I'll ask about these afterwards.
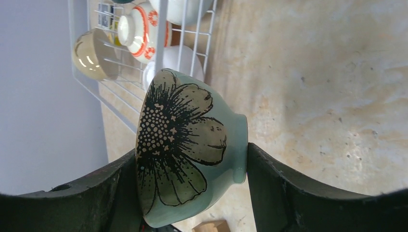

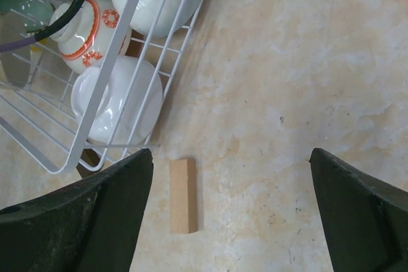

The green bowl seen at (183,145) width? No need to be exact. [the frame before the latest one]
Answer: 7 centimetres
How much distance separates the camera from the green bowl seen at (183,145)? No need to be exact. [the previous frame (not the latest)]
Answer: 11 centimetres
